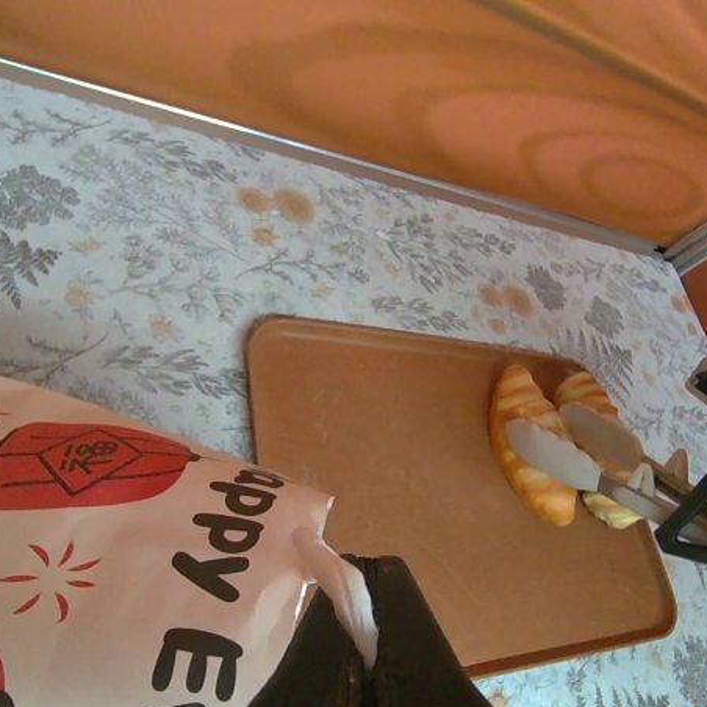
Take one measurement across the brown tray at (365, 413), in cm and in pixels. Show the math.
Actual size ~ 28.1 cm
Opposite edges: (384, 330), (527, 666)
Size in pixels = sqrt((527 - 384)**2 + (666 - 330)**2) = 365 px
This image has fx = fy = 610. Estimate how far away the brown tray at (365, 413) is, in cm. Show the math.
Distance from the camera = focal length * actual size / size in pixels = 610 * 28.1 / 365 = 47.0 cm
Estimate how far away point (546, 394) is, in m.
0.594
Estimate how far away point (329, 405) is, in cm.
46.5
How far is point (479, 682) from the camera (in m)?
0.422
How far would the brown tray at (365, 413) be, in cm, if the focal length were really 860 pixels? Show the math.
Distance from the camera = focal length * actual size / size in pixels = 860 * 28.1 / 365 = 66.2 cm
